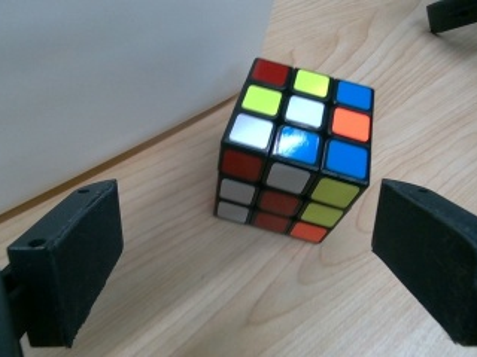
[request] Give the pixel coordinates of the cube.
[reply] (297, 149)
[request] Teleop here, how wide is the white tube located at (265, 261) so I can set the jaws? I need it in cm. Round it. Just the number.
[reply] not in view
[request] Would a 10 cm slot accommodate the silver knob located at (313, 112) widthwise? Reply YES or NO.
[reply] no silver knob visible
